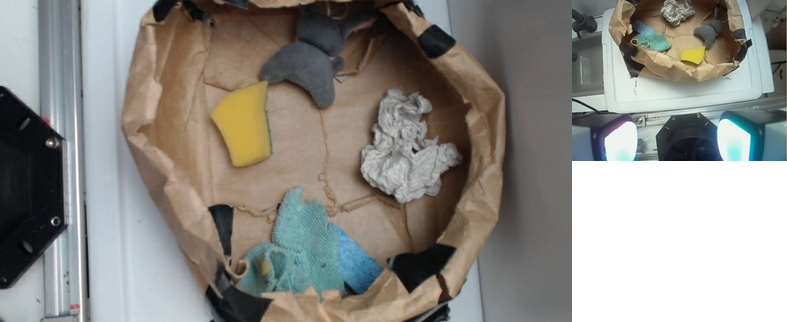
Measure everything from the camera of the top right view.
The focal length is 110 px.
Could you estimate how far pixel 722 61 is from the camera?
27.7 cm

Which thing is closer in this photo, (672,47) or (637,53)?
(637,53)

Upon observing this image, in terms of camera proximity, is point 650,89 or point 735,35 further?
point 650,89

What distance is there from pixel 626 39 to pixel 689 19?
6.78 inches

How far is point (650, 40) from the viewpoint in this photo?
0.260 m

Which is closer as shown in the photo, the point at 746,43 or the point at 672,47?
the point at 746,43

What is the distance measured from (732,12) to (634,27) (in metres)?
0.216

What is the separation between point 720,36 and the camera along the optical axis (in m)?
0.273

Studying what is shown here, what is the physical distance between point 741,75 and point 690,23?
18.6 cm

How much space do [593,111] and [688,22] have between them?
347 mm

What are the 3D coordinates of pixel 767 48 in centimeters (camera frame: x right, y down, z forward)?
(26.3, -9.4, 28.7)

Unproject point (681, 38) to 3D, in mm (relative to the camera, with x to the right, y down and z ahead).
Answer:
(20, -112, 281)

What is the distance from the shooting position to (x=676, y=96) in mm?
280

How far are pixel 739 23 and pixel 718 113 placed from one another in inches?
8.18

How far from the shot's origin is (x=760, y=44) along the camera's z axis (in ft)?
0.943

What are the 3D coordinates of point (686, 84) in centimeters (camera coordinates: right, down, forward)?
(3.3, 0.5, 28.0)

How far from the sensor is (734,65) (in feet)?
0.617

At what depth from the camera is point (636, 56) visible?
194 millimetres

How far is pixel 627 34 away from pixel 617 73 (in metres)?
0.126

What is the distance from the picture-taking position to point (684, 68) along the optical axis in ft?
0.594

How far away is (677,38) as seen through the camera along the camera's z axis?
28.2 cm
